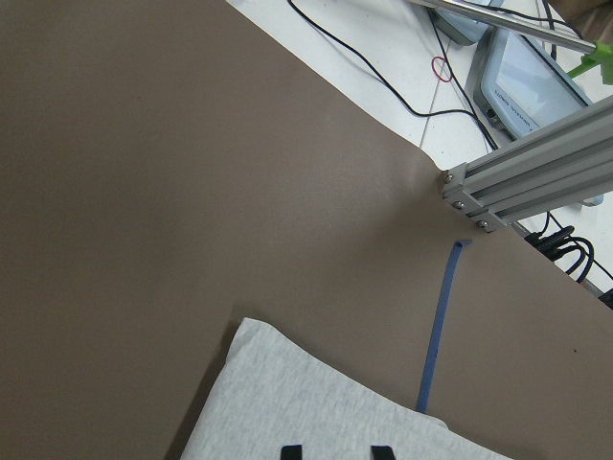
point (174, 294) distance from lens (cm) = 26
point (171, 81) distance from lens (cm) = 30
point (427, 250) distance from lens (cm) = 38
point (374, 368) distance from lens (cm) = 32
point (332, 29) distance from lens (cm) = 55
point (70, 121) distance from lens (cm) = 26
